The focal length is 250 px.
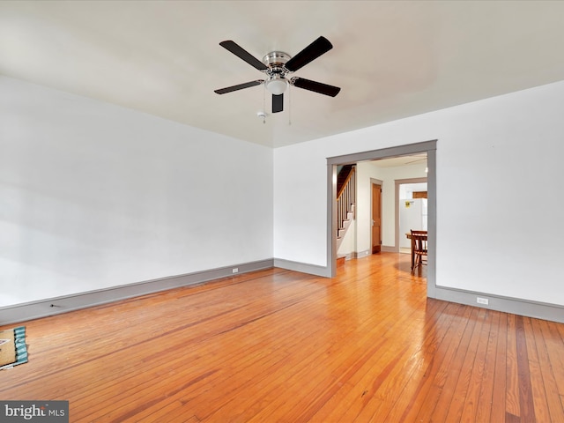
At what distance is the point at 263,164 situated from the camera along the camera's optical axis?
604 cm

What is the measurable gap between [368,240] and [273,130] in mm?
4718

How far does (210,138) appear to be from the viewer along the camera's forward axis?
495 cm

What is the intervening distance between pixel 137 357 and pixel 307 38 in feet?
11.0

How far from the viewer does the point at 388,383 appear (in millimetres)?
1944

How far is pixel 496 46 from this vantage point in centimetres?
233

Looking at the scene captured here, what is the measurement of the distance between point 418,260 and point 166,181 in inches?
228

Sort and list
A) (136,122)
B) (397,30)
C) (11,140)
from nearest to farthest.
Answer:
(397,30)
(11,140)
(136,122)

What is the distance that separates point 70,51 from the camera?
2459mm

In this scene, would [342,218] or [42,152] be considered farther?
[342,218]

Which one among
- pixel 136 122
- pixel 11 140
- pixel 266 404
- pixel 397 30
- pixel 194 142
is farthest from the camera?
pixel 194 142

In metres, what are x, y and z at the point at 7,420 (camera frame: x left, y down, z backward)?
(1.81, 1.38, -1.63)

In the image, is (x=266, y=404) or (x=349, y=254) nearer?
(x=266, y=404)

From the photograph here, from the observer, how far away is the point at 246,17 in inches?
79.3

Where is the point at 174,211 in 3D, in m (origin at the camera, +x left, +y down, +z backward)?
(1.91, -0.01, -4.42)

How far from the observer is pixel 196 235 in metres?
4.73

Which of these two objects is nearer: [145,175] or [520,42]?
[520,42]

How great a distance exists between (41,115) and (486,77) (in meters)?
5.52

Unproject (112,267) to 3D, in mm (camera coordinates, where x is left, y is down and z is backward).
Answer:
(2546, 840, -3713)

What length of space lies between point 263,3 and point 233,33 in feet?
1.42

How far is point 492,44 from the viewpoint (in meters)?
2.31

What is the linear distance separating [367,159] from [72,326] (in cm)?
505

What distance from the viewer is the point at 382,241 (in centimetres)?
846
